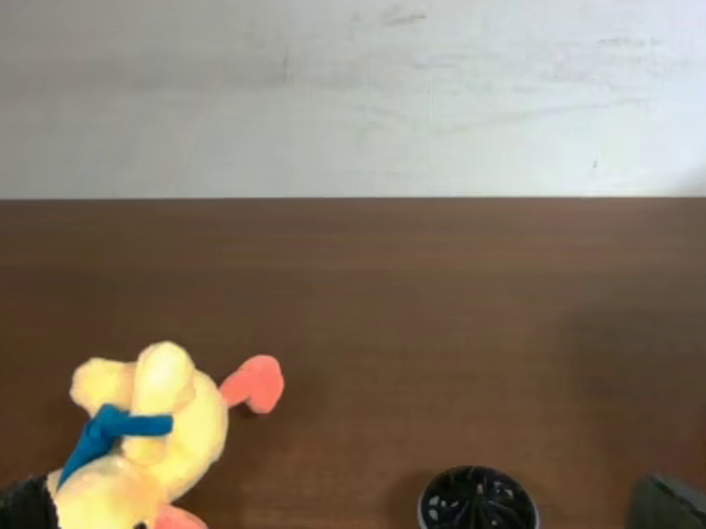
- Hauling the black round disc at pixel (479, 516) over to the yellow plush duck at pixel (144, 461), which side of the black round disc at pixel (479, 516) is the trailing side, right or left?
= right
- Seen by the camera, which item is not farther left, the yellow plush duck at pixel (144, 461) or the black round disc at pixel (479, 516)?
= the black round disc
